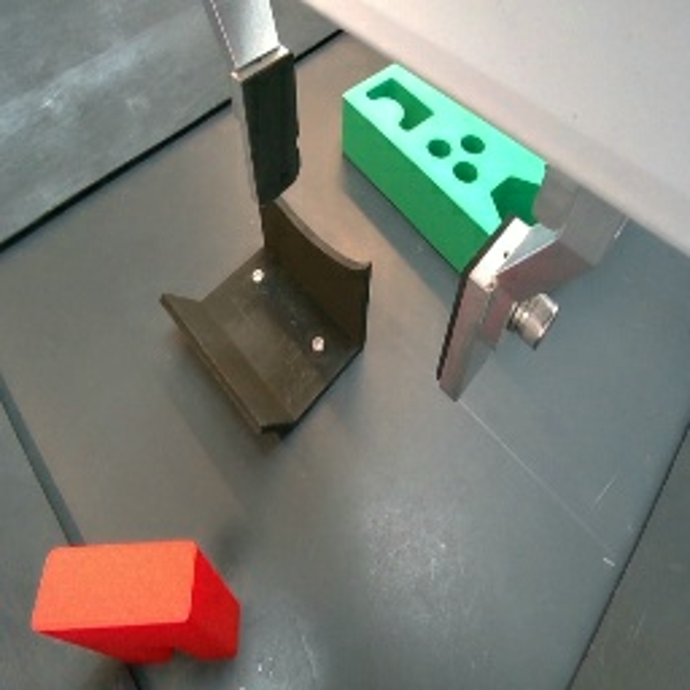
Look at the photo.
What's the depth to the green board located at (408, 168)? Round it. Reply in plain English. The camera is separated from the green board located at (408, 168) by 0.38 metres.
What's the depth to the dark fixture located at (270, 338)? Round it. Reply in plain English. The camera is separated from the dark fixture located at (270, 338) by 0.34 metres.
What's the depth to point (184, 586)? Round it. Reply in plain English. The camera is separated from point (184, 586) by 0.17 metres.
What's the depth to point (335, 499)? Round it. Reply in plain English. The camera is separated from point (335, 499) by 0.29 metres.
What's the depth to point (448, 408)? Round it. Reply in plain English. The camera is separated from point (448, 408) by 0.32 metres.
What's the depth to point (499, 109)? Round it. Reply in plain English. The camera is separated from point (499, 109) by 0.07 metres.
how much farther is point (483, 157) compared to point (230, 650)
Round it. Reply in plain English. The offset in depth of point (483, 157) relative to point (230, 650) is 0.13 metres.
